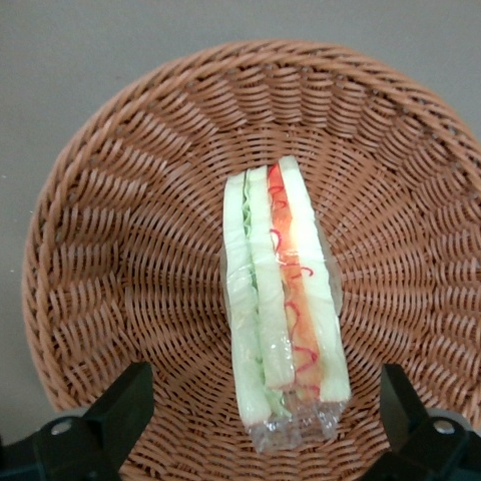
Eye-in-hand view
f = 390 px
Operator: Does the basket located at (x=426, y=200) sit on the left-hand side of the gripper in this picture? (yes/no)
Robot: no
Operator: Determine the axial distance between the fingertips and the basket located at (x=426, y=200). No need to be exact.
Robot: About 11 centimeters along the axis.
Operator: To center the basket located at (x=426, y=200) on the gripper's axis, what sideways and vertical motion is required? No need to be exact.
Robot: The gripper should go 10 centimeters to the right and 7 centimeters up.
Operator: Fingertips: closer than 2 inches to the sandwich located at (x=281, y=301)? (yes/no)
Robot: yes
